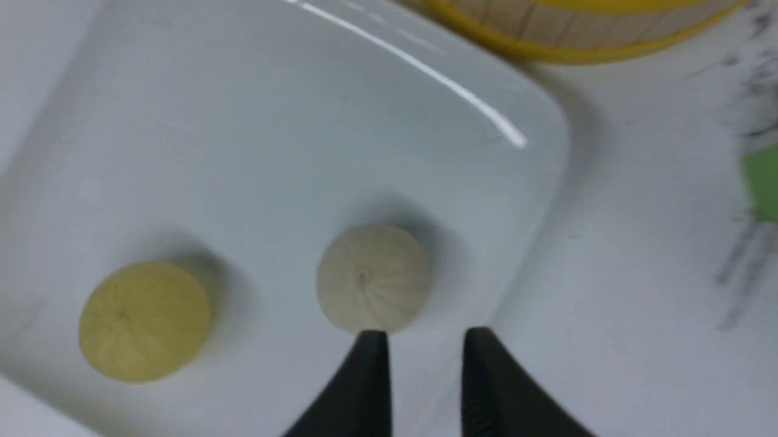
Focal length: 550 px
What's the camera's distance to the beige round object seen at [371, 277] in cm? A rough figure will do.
23
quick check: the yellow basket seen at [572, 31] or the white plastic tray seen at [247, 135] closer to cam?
yellow basket
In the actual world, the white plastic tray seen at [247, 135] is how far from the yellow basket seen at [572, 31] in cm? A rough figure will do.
16
